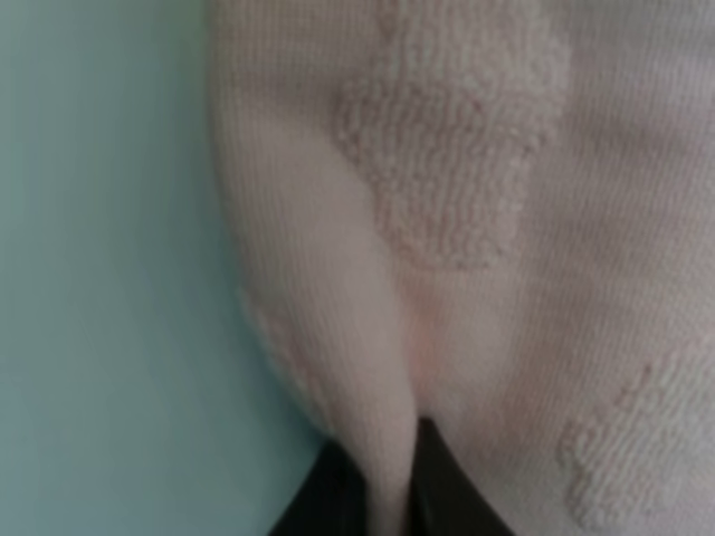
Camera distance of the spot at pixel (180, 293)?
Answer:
Approximately 11.1 centimeters.
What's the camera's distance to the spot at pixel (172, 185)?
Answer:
The depth is 10.7 centimeters.
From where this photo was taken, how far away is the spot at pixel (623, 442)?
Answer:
Around 10.0 centimeters.
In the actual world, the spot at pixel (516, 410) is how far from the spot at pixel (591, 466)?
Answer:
Roughly 1.3 centimeters.
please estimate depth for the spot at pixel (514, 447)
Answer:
The spot at pixel (514, 447) sits about 10.4 centimeters away.
